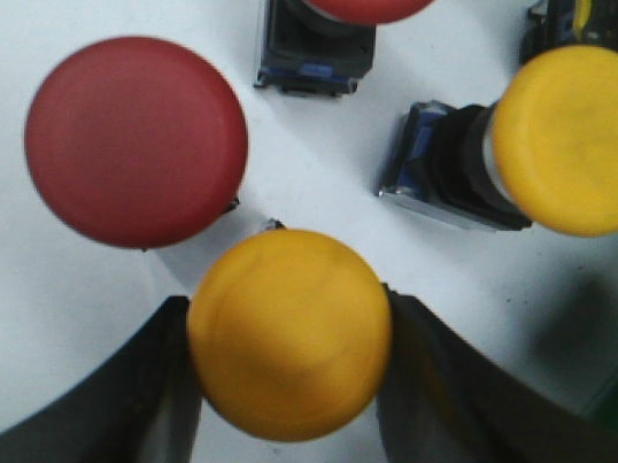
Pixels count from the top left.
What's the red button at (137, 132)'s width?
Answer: 3.8 centimetres
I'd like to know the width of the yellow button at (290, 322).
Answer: 3.9 centimetres
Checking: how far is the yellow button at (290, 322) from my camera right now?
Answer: 10.3 centimetres
